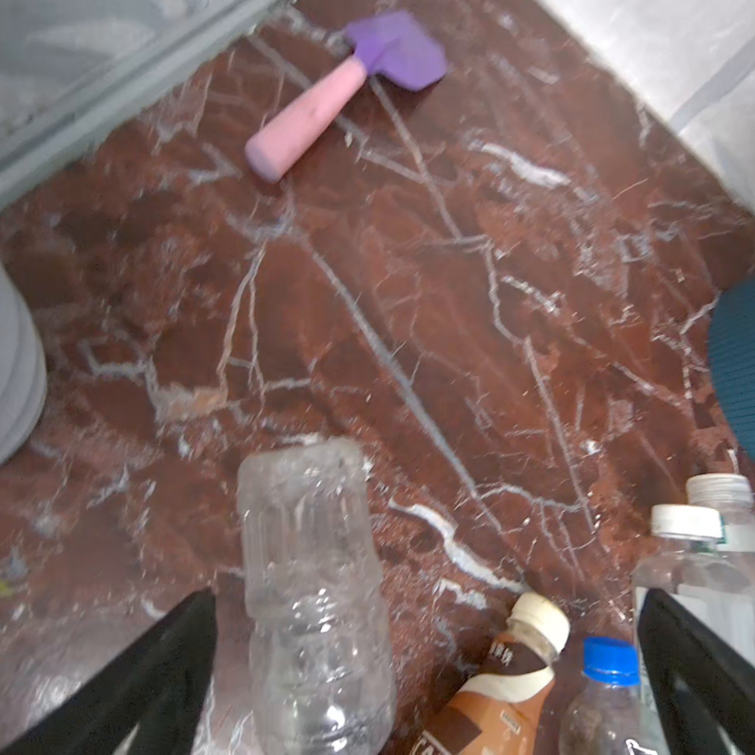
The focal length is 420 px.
### how far forward along the approach axis is the brown bottle at (488, 719) relative to the finger tips
Report lengths in inches.
2.1 in

### What's the left-right and up-down distance between where the gripper is pointing and the purple trowel at (396, 51)? Report lengths in inches.
Left 0.7 in, then up 5.9 in

### L/R offset to the brown bottle at (488, 719) from the tips? Report lengths in inches.
Right 1.3 in

### Along the gripper frame's vertical axis, how far is the brown bottle at (488, 719) from where the gripper points? Report lengths in inches.
Down 5.8 in

